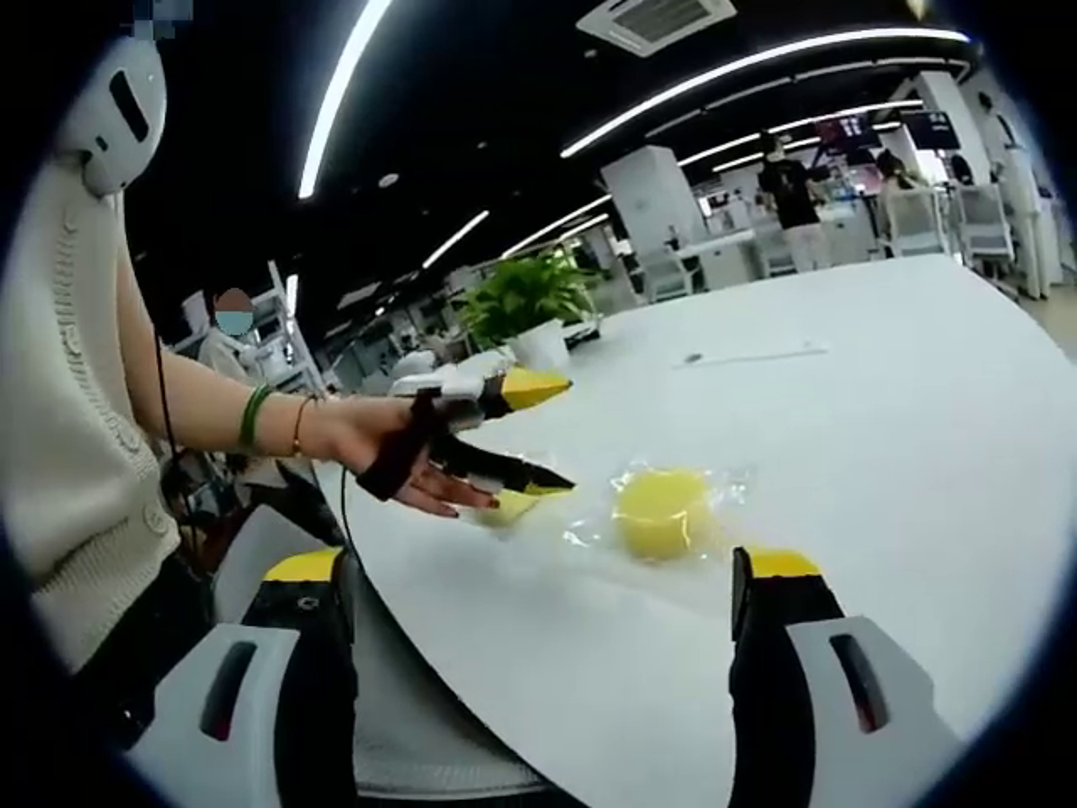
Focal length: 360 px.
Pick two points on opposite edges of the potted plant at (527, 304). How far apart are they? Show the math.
Actual size ≈ 27.3 cm
Edges: (509, 346), (551, 252)
Apparent size = √((551 − 509)² + (346 − 252)²) = 103 px
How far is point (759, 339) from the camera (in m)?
0.545
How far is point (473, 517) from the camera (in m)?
0.439
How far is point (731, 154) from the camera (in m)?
4.266
